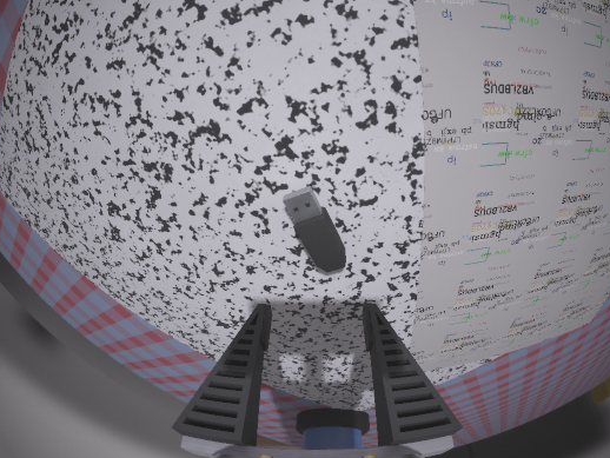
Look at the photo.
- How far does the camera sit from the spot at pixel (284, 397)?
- 26.2 centimetres
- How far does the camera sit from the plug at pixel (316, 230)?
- 11.6 centimetres
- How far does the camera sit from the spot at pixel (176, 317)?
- 18.4 centimetres
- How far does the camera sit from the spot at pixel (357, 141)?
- 10.2 centimetres
